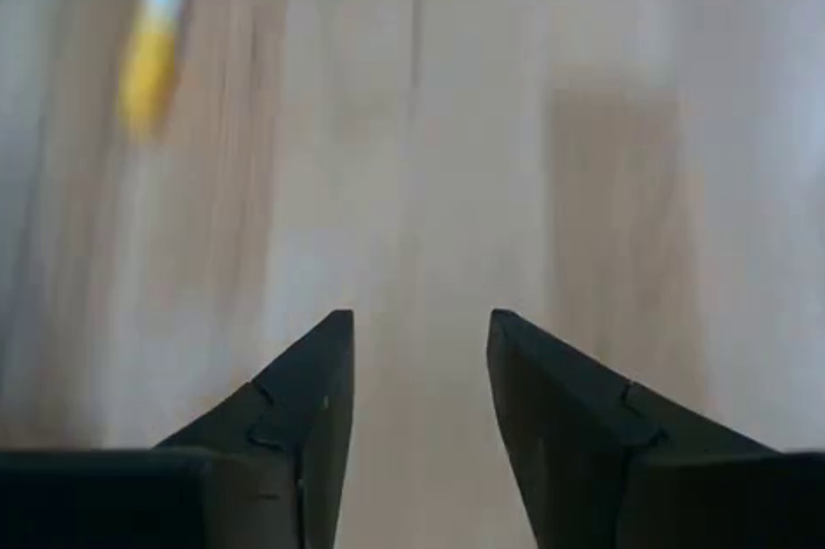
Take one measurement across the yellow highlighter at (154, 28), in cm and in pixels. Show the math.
True size: about 1.5 cm
Edges: (134, 26), (180, 32)
Size in the image = sqrt((180 - 134)^2 + (32 - 26)^2) = 46 px
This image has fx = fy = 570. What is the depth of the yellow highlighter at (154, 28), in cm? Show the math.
Distance = focal length * true size / size in the image = 570 * 1.5 / 46 = 18.6 cm
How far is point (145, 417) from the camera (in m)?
0.163
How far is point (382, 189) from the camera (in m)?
0.180
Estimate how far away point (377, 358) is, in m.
0.168
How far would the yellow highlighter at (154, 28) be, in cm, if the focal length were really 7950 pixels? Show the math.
Distance = focal length * true size / size in the image = 7950 * 1.5 / 46 = 259.2 cm
